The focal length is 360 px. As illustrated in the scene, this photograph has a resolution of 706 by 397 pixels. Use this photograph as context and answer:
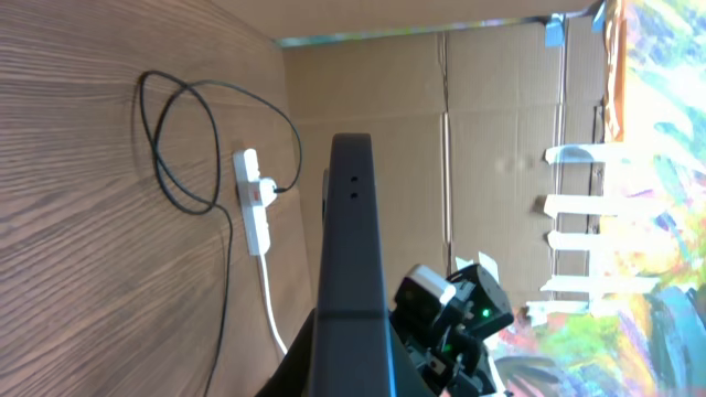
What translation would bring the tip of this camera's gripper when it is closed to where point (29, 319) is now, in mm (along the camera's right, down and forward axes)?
(-259, 62, 189)

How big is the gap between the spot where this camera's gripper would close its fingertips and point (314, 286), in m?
1.111

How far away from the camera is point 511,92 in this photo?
3.216 feet

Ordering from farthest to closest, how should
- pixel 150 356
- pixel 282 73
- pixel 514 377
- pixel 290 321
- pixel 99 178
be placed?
pixel 514 377
pixel 282 73
pixel 290 321
pixel 150 356
pixel 99 178

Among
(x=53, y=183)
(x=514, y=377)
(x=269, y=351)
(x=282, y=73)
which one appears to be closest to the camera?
(x=53, y=183)

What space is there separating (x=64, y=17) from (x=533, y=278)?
3.912 feet

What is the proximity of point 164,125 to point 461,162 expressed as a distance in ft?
2.617

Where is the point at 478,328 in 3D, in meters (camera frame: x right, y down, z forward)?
(0.132, 0.138, 0.381)

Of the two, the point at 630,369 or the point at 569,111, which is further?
the point at 630,369

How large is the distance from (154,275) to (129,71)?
9.53 inches

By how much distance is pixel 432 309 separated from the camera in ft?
1.018

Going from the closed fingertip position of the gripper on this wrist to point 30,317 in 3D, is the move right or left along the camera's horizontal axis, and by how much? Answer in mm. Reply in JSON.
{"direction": "left", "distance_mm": 259}

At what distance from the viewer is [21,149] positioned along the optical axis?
0.941 ft

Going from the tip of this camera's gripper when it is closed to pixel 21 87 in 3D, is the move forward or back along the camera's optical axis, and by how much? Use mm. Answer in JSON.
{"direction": "forward", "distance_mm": 195}

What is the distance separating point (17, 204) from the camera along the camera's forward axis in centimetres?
28.0

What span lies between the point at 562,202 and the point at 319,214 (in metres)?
0.713

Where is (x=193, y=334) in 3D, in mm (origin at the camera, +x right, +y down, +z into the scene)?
(-226, 191, 503)

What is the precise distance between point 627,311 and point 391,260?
2.420ft

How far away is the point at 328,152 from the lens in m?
1.068

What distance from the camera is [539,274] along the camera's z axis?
3.566 ft

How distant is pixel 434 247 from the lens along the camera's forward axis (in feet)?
3.609

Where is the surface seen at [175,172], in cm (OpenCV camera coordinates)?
(-24.3, -3.6, 48.8)

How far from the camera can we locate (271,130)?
87.8 cm

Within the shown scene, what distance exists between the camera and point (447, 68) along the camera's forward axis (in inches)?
38.82

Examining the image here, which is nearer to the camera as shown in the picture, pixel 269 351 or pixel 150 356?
pixel 150 356

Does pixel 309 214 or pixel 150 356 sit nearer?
pixel 150 356

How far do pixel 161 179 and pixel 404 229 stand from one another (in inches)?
30.12
